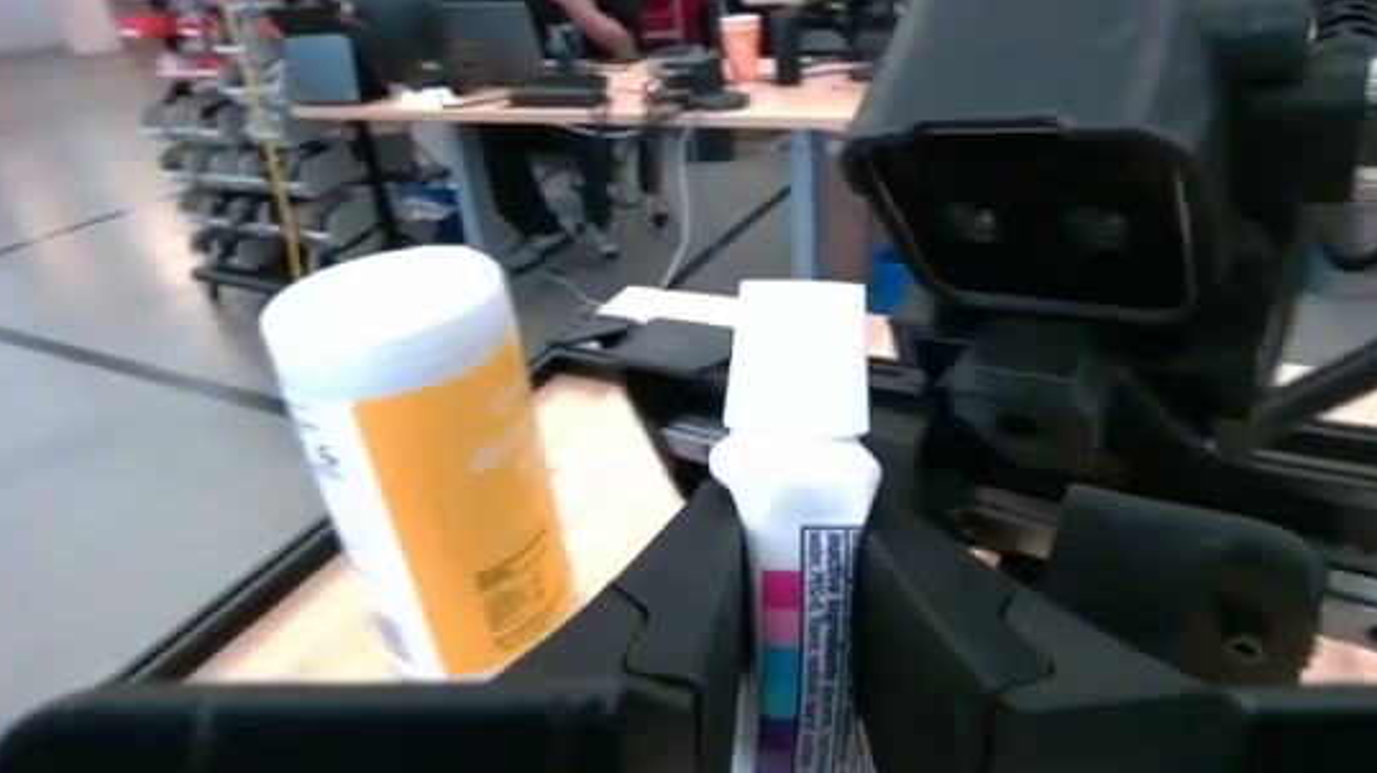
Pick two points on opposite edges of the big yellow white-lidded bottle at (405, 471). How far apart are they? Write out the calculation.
Physical span ≈ 10.2 cm
Edges: (324, 497), (539, 430)
Span in pixels = √((539 − 324)² + (497 − 430)²) = 225 px
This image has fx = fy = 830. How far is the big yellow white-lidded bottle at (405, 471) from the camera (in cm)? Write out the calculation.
Depth = focal length × physical span / span in pixels = 830 × 10.2 / 225 = 37.6 cm
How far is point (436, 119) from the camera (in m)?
2.27
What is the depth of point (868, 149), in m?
0.12
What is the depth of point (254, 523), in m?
2.06
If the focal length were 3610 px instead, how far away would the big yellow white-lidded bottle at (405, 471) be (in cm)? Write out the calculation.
Depth = focal length × physical span / span in pixels = 3610 × 10.2 / 225 = 163.7 cm
